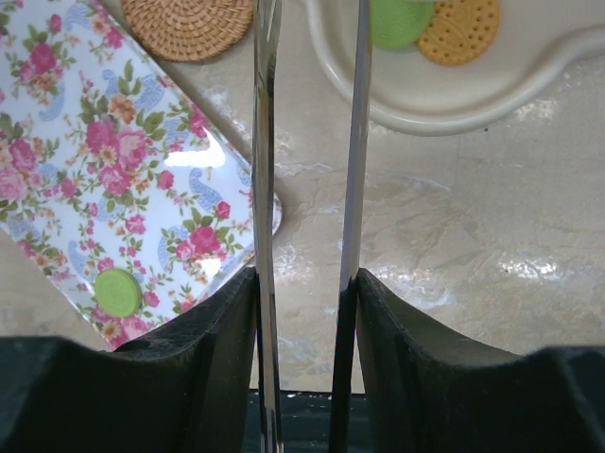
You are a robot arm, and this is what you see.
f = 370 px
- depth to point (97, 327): 32.9 cm
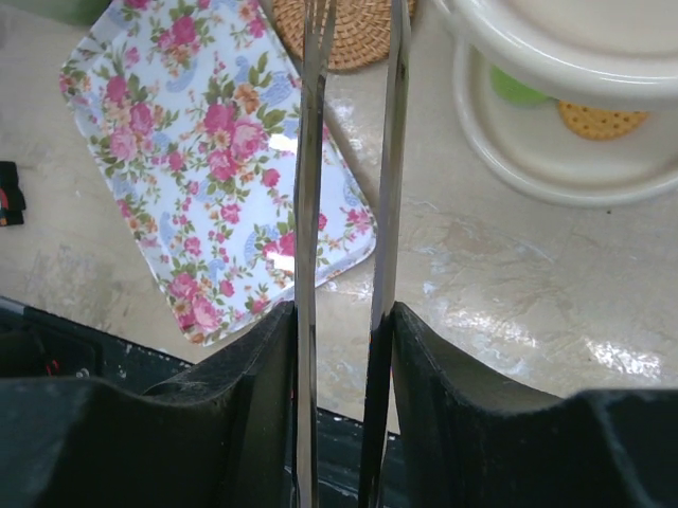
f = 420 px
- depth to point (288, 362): 11.7 cm
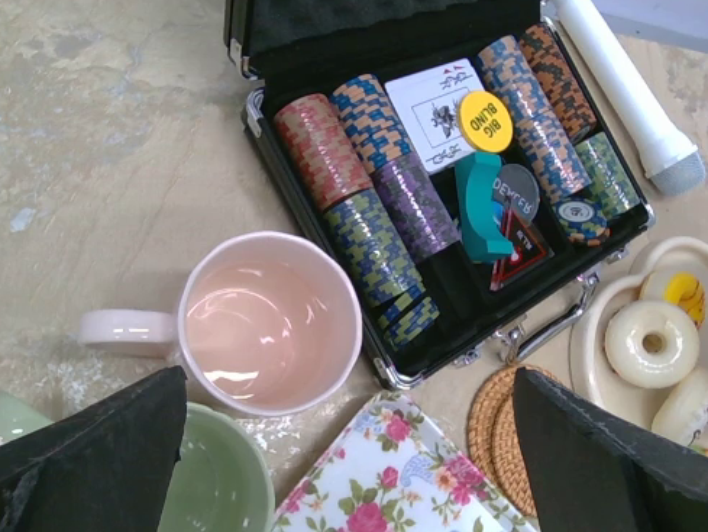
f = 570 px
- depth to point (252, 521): 24.9 cm
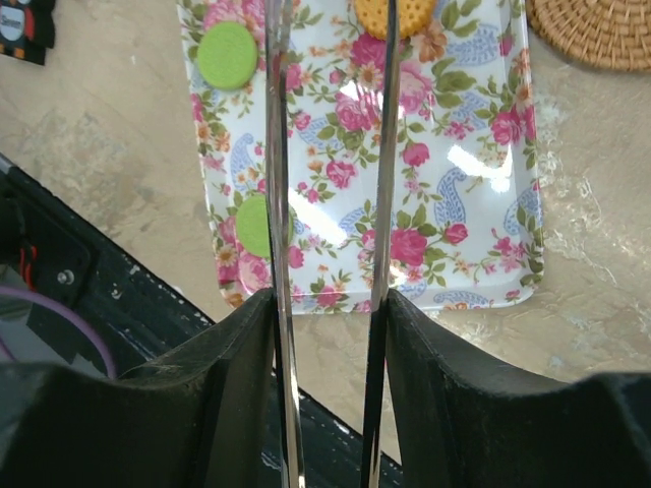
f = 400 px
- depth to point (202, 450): 6.5 cm
